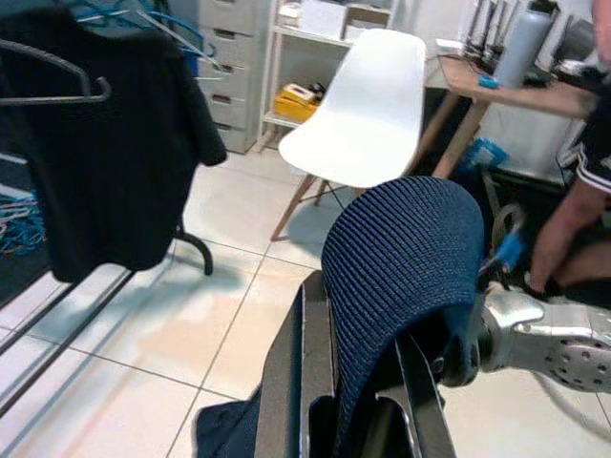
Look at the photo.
Depth estimate for the spot at pixel (x=64, y=281), please.
=> 92.4 cm.
The spot at pixel (x=434, y=216) from the spot at pixel (x=440, y=292), distance?
=> 1.9 cm.
How far does the camera sit from the spot at pixel (x=440, y=292)?
=> 7.3 cm.
Estimate the distance between the camera and the spot at pixel (x=317, y=280).
=> 8.7 cm.
